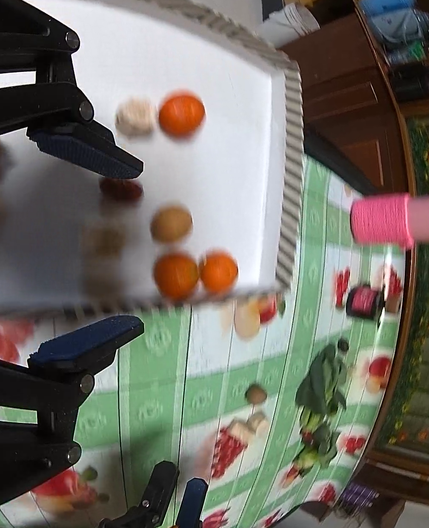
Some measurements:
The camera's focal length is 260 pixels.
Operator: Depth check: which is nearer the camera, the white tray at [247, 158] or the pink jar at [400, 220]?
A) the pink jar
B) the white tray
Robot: B) the white tray
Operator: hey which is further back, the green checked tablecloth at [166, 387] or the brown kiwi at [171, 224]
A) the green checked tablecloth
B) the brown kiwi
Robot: A) the green checked tablecloth
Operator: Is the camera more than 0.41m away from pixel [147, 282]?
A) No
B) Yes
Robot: A) No
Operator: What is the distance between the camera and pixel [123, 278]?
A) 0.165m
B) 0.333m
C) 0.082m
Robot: A) 0.165m
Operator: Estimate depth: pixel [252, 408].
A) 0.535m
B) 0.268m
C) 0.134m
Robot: B) 0.268m
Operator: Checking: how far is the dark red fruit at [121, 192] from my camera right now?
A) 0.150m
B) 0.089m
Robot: A) 0.150m
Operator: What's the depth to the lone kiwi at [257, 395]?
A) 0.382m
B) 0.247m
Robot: B) 0.247m
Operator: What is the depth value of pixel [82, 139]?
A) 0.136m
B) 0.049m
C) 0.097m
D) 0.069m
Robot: D) 0.069m
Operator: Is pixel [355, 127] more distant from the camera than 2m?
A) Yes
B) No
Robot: B) No
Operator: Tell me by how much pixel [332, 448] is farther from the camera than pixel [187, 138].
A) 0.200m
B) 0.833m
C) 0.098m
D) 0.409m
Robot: A) 0.200m
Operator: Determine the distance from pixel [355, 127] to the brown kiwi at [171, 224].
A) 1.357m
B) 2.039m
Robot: A) 1.357m
